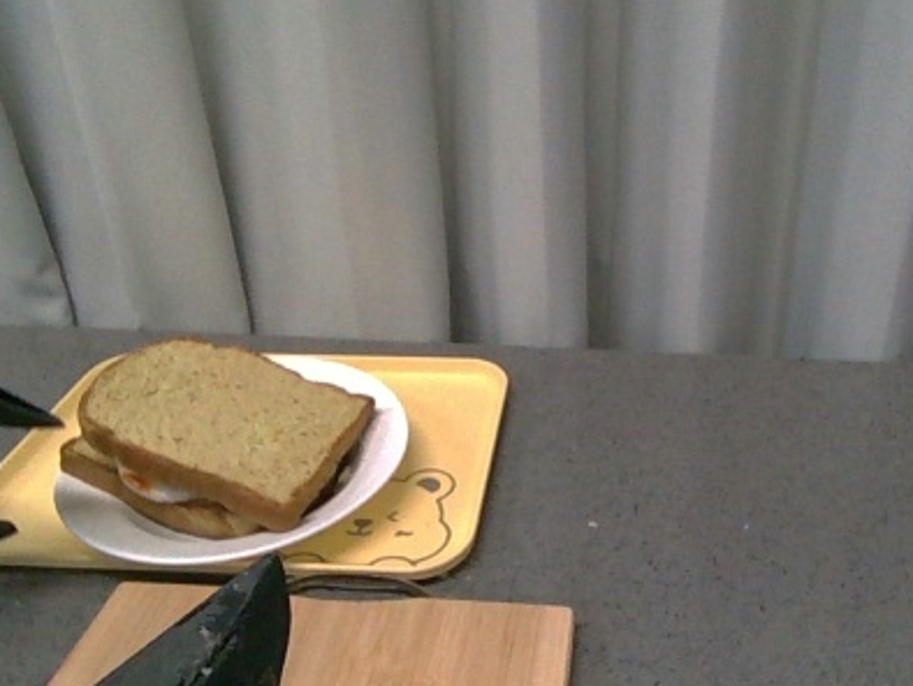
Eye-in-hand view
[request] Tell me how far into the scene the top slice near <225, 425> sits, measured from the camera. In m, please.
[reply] The depth is 0.515 metres.
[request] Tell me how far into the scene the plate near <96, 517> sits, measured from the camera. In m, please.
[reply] The depth is 0.509 metres.
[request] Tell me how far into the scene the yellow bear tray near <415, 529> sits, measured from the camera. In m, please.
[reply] The depth is 0.535 metres.
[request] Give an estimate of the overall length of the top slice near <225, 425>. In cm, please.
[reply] My estimate is 14.9 centimetres.
